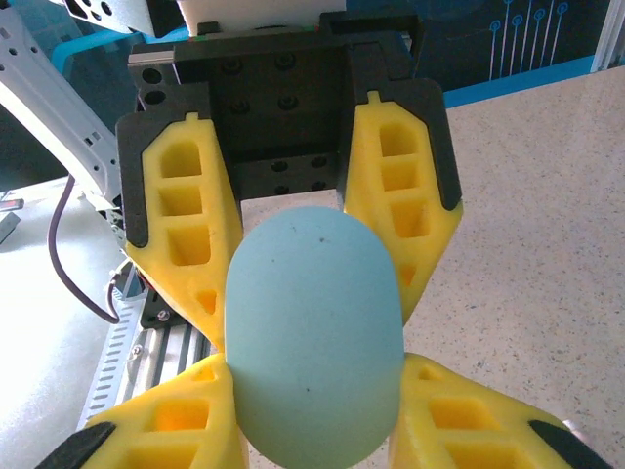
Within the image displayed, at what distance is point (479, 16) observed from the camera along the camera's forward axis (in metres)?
0.641

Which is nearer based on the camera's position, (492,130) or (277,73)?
(277,73)

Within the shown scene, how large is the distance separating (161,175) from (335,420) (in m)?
0.073

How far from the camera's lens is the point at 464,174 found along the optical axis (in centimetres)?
54.6

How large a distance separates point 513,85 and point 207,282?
30.31 inches

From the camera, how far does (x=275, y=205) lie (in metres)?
0.593

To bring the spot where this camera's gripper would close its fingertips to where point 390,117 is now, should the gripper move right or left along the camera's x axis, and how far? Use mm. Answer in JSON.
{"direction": "right", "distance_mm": 20}

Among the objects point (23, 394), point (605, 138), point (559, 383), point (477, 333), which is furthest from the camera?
point (605, 138)

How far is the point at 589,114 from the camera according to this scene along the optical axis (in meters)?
0.575

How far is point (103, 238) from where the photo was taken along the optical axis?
64.6cm

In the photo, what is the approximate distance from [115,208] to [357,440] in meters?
0.410

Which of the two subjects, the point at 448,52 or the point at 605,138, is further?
the point at 448,52

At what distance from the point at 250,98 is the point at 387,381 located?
0.308 ft

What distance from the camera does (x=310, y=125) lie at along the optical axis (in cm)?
13.6

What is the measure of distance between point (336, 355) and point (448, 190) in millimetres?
52

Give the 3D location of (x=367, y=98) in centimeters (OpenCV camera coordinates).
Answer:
(1.5, -3.9, 10.7)

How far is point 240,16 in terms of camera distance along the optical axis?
12.0cm

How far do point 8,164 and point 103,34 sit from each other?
1.411 feet

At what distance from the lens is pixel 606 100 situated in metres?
0.590

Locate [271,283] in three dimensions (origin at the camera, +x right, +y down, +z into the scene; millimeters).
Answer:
(-9, 10, 84)

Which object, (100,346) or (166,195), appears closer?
(166,195)

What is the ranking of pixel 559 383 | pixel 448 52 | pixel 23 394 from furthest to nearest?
pixel 448 52 → pixel 23 394 → pixel 559 383

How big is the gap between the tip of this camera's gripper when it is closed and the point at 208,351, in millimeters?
379

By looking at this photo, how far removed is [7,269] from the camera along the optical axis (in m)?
0.646

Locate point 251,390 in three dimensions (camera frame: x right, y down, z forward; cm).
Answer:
(-1.2, 2.9, 7.4)

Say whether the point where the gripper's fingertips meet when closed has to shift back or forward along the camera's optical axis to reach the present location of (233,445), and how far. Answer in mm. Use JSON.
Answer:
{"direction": "back", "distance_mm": 34}

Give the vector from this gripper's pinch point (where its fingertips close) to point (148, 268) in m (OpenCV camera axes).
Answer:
(-0.042, -0.027, 0.001)
